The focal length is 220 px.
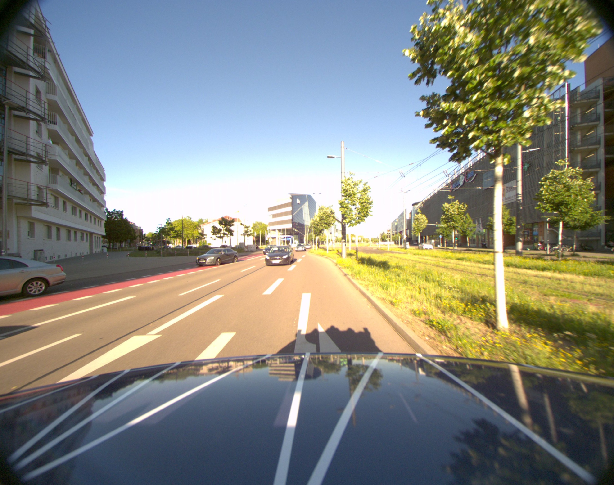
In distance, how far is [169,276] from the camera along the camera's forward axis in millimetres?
12832

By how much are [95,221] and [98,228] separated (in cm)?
194

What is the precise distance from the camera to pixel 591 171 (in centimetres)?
2922

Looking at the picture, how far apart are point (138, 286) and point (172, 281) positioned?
53.2 inches

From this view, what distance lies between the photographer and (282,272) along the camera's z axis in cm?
1275

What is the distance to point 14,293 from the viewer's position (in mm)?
6974

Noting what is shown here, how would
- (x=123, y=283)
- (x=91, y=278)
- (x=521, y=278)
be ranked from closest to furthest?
1. (x=521, y=278)
2. (x=123, y=283)
3. (x=91, y=278)

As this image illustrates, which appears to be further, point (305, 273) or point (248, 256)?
point (248, 256)

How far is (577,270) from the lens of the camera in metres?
10.8

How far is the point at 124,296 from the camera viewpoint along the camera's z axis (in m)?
7.68

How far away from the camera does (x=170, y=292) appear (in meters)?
8.22

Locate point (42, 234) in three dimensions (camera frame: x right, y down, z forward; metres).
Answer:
(-24.14, -0.94, 19.58)

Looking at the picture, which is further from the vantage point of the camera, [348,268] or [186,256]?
[186,256]

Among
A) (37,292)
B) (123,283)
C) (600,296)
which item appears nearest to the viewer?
(600,296)

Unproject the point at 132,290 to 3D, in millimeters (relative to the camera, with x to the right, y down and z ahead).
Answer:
(-7089, 1852, 8693)

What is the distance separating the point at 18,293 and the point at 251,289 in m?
7.40

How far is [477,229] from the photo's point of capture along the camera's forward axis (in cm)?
5149

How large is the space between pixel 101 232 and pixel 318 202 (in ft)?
144

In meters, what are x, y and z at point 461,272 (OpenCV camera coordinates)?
(8.52, 1.52, 12.00)

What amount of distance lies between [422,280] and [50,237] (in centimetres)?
3329

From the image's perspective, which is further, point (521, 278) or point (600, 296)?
point (521, 278)

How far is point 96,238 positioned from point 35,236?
29520mm

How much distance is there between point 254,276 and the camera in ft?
38.9
